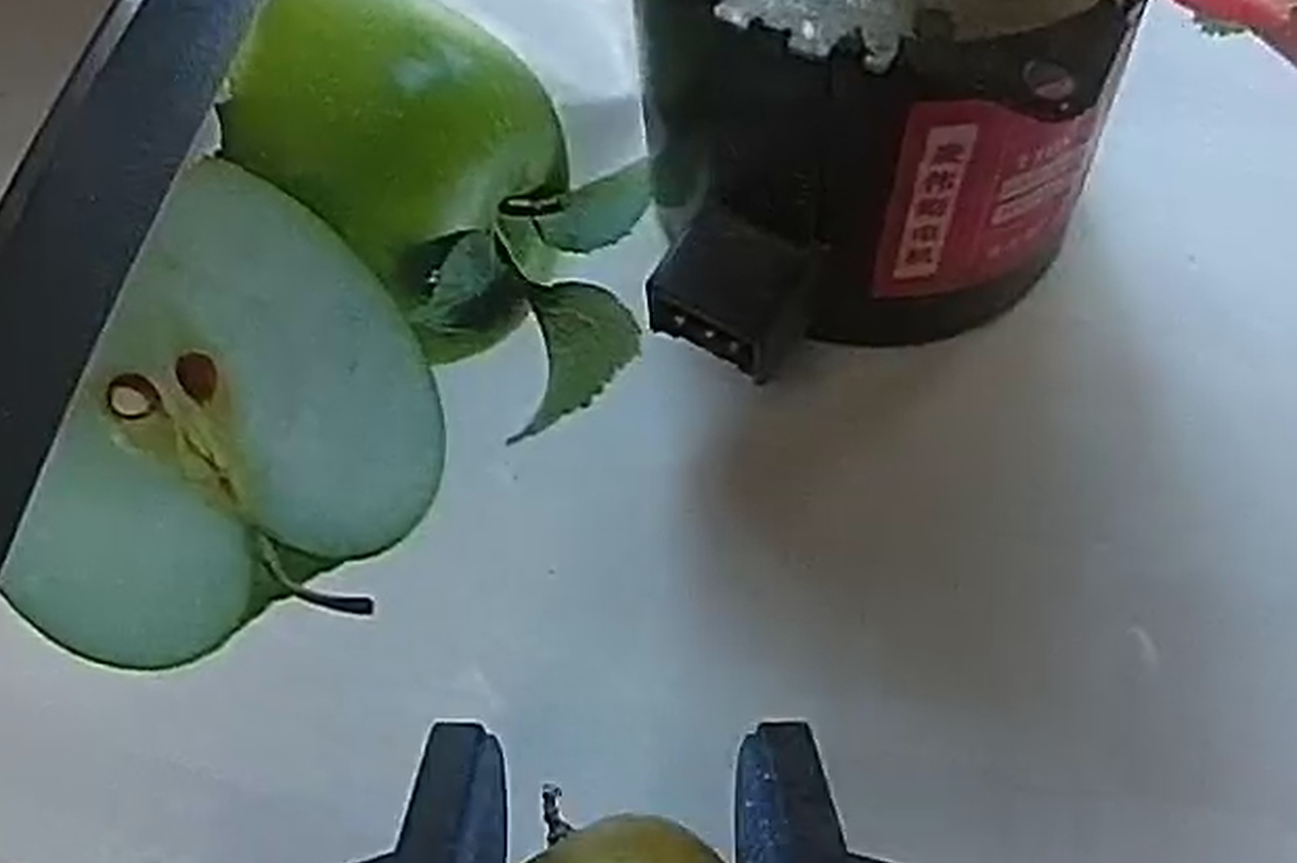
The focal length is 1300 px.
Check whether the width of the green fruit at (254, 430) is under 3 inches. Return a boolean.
True
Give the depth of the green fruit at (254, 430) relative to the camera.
About 0.142 meters.
